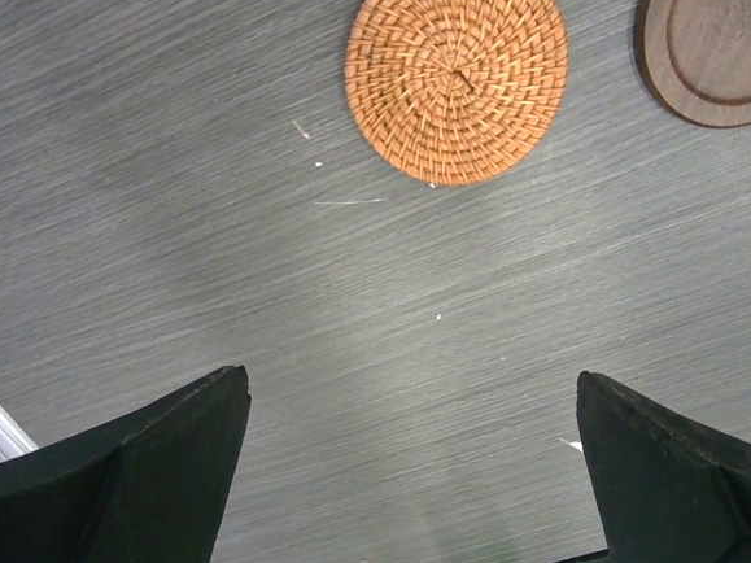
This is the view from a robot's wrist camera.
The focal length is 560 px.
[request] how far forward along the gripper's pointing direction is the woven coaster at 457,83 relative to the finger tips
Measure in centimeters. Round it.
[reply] About 15 centimeters, forward only.
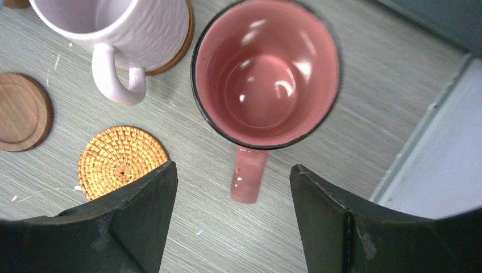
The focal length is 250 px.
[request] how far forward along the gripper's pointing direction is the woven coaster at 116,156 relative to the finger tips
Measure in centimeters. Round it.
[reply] About 8 centimeters, forward only.
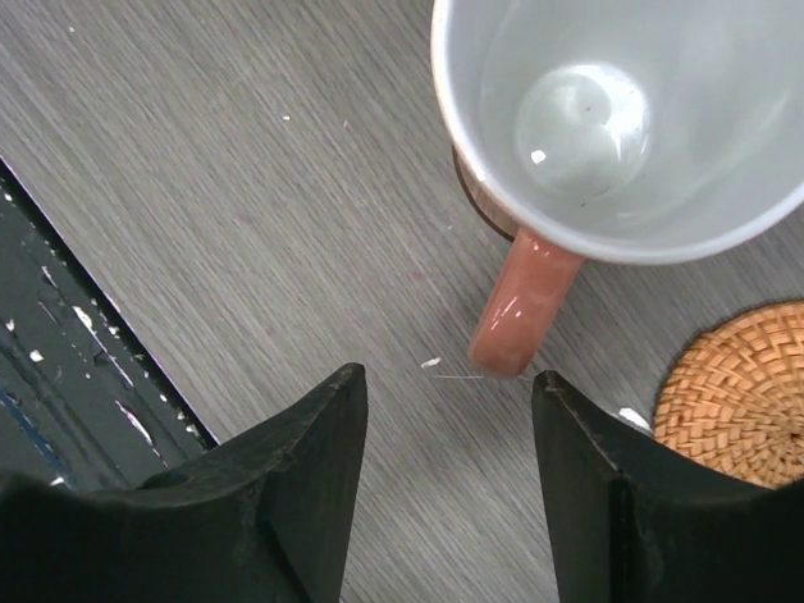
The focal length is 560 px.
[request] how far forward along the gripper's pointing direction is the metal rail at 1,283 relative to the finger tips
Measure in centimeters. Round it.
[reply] About 8 centimeters, forward only.
